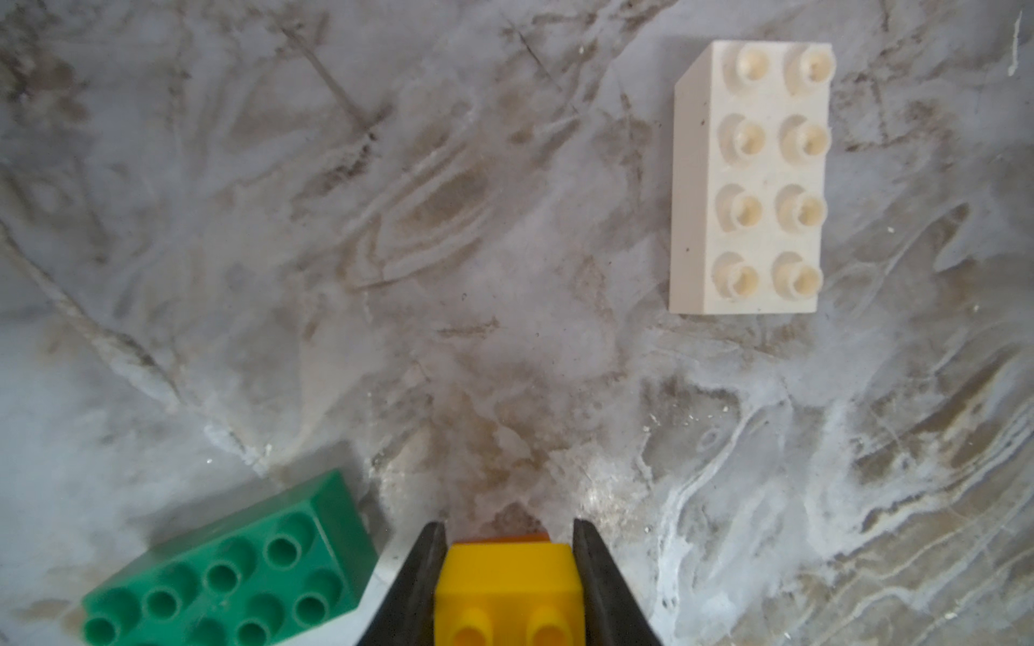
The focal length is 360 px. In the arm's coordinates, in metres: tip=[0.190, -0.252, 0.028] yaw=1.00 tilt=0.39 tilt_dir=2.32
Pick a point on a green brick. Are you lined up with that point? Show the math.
Green brick: at (267, 573)
Where the gripper would land: (511, 541)
Offset right in the picture: about -0.064 m
Offset up in the picture: about -0.008 m
Picture right, in the arm's axes = (cos(yaw), sin(yaw)) = (cos(1.00), sin(1.00)) = (0.540, 0.841)
Picture up, in the arm's axes = (-sin(yaw), cos(yaw)) = (-0.841, 0.540)
Move = offset right * picture right + offset up * picture up = -0.064 * (0.540, 0.841) + (-0.008) * (-0.841, 0.540) = (-0.028, -0.058) m
Target = tip + move = (0.190, -0.252) + (-0.028, -0.058) = (0.162, -0.310) m
Distance to move = sqrt((-0.028)^2 + (-0.058)^2) = 0.064 m
Lined up (within 0.02 m)? 0.064 >= 0.02, so no
